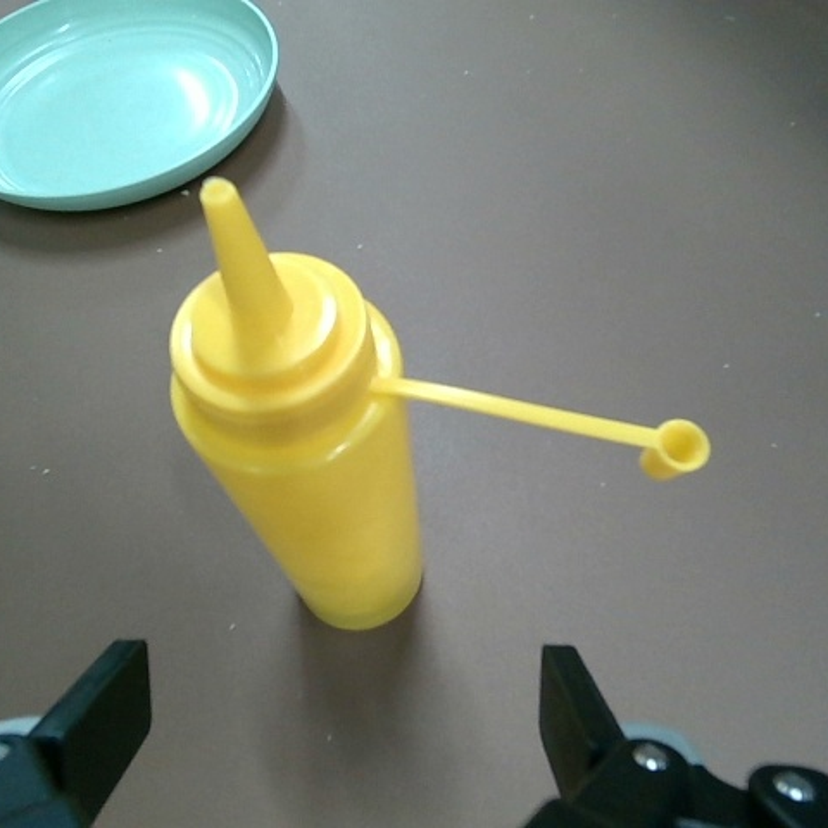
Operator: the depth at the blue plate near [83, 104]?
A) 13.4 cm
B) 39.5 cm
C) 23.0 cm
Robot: B
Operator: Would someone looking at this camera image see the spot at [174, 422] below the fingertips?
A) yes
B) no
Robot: B
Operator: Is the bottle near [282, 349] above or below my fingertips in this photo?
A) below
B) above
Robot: B
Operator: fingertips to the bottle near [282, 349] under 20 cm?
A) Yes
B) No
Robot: A
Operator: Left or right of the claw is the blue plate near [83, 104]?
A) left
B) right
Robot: A
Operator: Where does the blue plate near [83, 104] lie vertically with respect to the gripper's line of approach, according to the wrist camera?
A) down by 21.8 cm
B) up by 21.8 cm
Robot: B
